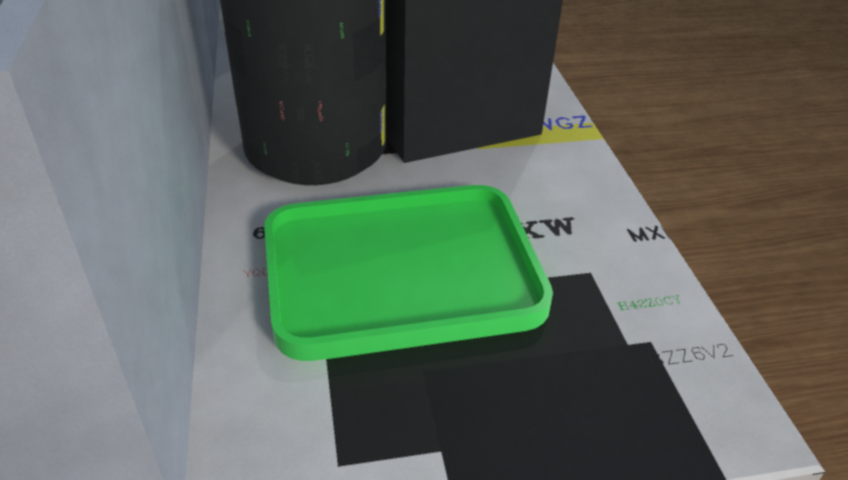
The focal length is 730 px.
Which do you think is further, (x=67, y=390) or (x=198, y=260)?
(x=198, y=260)

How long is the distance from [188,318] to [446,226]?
0.434ft

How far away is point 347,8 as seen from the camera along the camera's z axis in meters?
0.33

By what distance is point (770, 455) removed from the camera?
0.901 ft

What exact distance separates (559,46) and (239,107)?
87.80 inches

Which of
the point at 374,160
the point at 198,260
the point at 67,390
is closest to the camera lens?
the point at 67,390

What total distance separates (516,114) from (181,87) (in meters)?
0.18

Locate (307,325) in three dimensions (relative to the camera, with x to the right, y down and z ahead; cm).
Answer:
(-5.0, 3.7, 31.3)

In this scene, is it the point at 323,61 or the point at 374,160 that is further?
the point at 374,160

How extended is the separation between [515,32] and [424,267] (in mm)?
137

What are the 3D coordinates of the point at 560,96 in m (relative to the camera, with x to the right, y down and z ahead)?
(0.088, -0.092, 0.472)

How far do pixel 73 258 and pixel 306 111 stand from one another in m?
0.20

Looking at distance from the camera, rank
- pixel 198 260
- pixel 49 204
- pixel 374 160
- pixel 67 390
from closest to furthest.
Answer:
1. pixel 49 204
2. pixel 67 390
3. pixel 198 260
4. pixel 374 160

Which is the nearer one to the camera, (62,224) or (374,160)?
(62,224)

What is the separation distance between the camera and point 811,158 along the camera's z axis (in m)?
1.99

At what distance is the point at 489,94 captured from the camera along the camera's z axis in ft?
1.32

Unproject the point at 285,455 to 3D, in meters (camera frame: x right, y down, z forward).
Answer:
(-0.051, 0.079, 0.269)

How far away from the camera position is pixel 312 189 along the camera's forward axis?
0.39 metres

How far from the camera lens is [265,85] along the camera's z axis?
350 millimetres

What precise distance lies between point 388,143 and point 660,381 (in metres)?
0.21

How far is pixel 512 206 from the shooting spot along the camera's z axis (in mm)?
367

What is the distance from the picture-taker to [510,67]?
396 mm

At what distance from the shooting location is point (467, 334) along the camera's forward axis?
0.31 m
